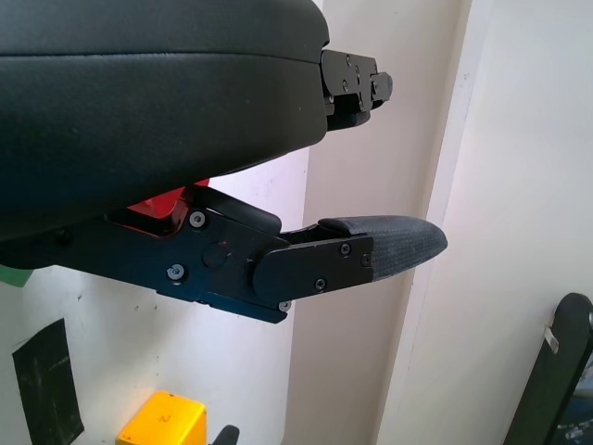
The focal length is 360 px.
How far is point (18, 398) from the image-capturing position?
0.175 m

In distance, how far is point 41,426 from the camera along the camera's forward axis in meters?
0.191

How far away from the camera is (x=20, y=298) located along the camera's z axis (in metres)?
0.169
